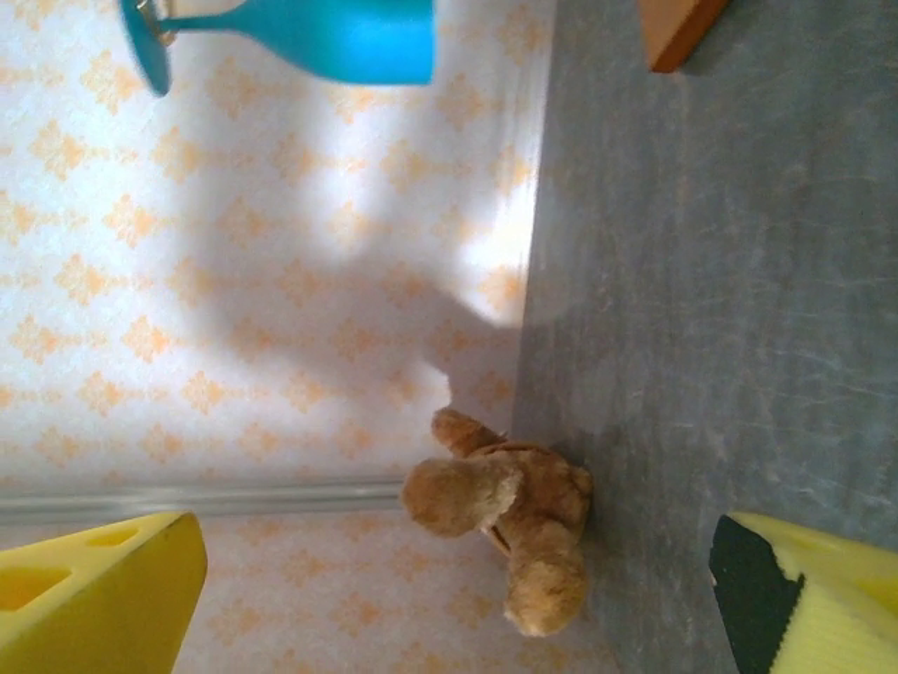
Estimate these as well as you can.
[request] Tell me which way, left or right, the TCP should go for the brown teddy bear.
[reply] Right
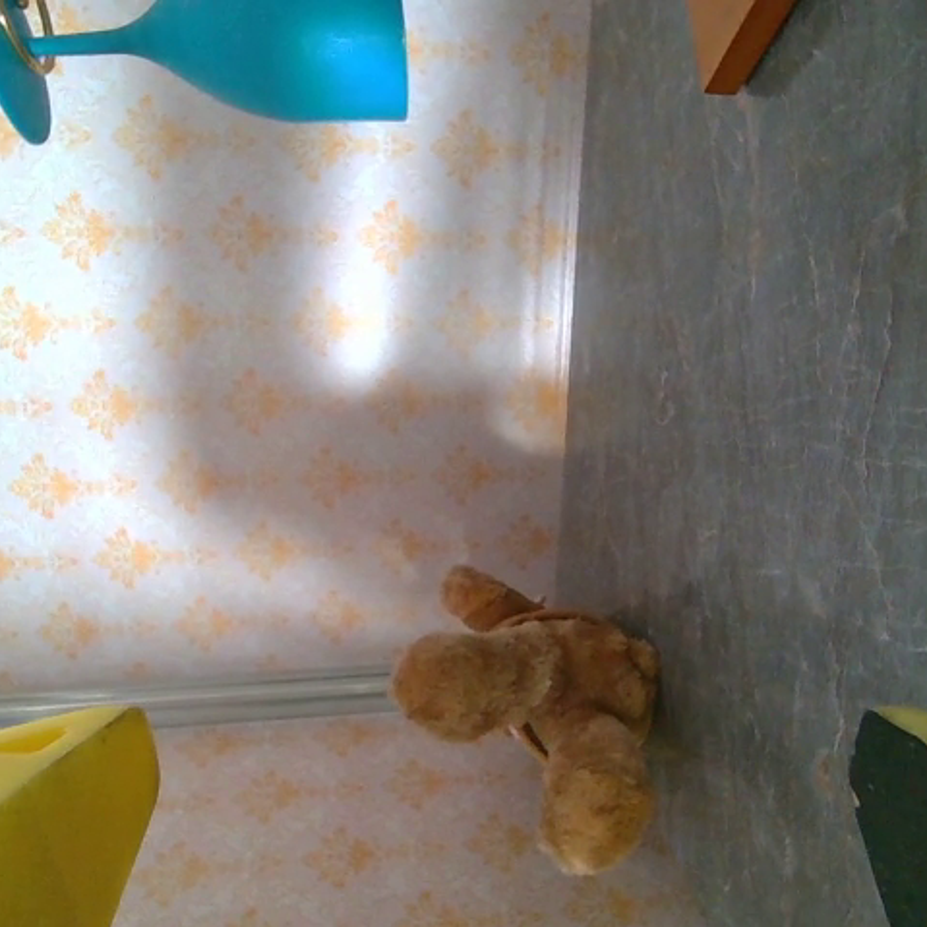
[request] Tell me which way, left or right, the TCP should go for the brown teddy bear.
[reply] Right
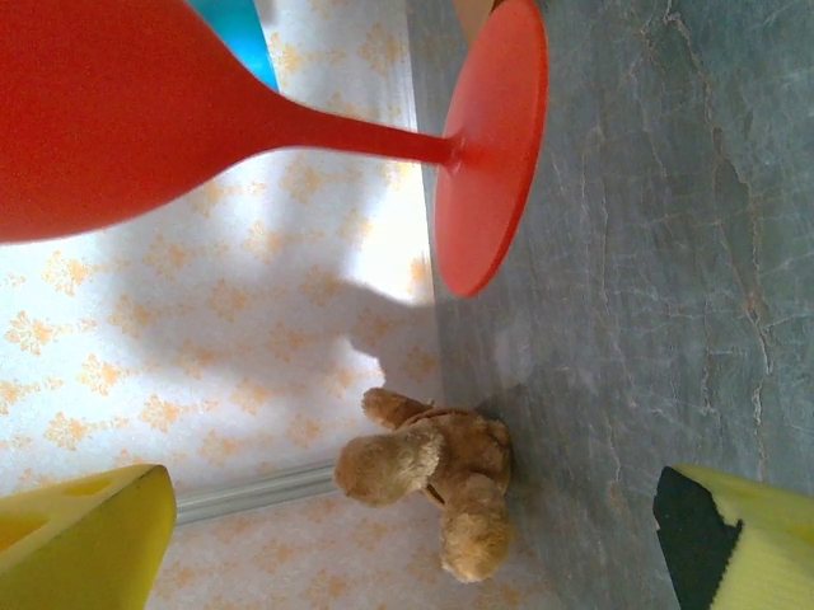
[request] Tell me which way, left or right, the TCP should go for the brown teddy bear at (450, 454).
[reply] Right
